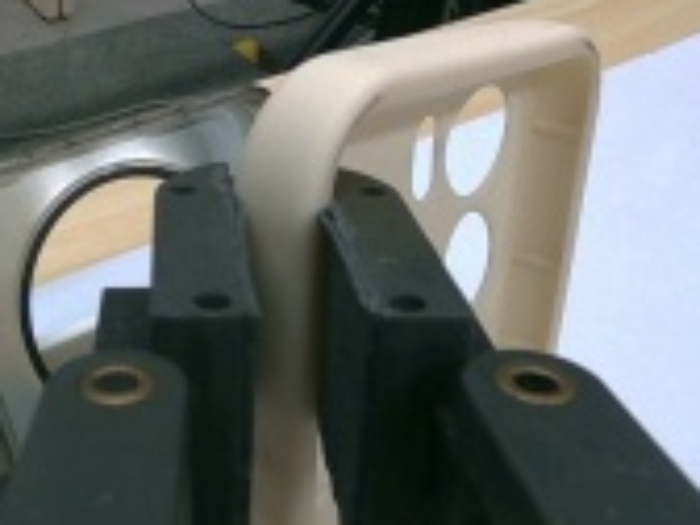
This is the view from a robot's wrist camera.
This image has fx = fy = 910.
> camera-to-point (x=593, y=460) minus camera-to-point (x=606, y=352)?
-11.0 in
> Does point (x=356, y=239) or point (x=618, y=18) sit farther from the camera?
point (x=618, y=18)
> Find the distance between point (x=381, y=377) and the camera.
3.2 in
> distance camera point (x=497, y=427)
2.8 in
